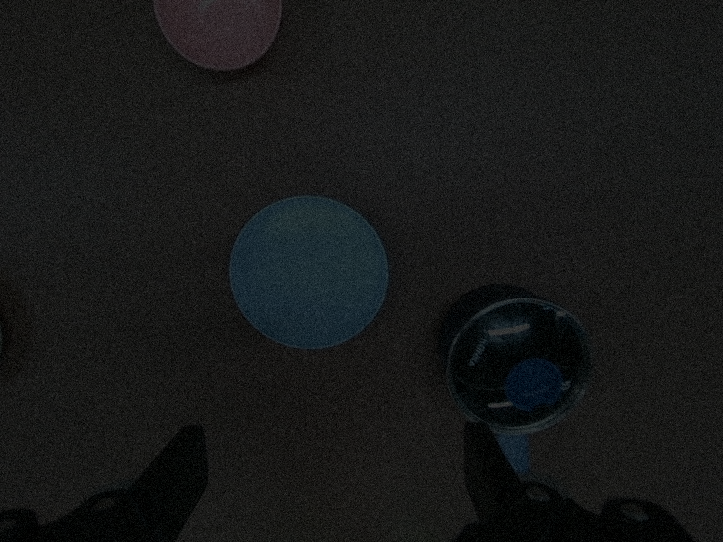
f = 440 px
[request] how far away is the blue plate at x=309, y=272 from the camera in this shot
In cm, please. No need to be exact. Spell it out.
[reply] fifty-six centimetres
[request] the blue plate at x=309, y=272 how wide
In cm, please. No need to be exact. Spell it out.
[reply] twenty centimetres
